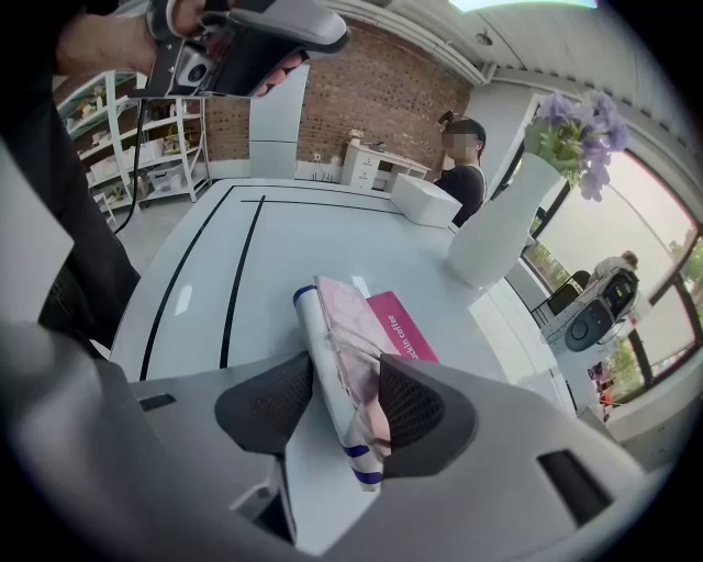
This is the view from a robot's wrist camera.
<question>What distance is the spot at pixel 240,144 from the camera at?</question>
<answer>166.2 centimeters</answer>
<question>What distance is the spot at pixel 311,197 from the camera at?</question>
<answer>30.6 centimeters</answer>
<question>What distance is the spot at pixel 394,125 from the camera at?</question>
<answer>197.6 centimeters</answer>
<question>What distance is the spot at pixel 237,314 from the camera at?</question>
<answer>12.9 centimeters</answer>
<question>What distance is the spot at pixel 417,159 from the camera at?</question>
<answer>246.4 centimeters</answer>
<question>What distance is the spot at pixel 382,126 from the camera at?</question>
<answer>196.9 centimeters</answer>
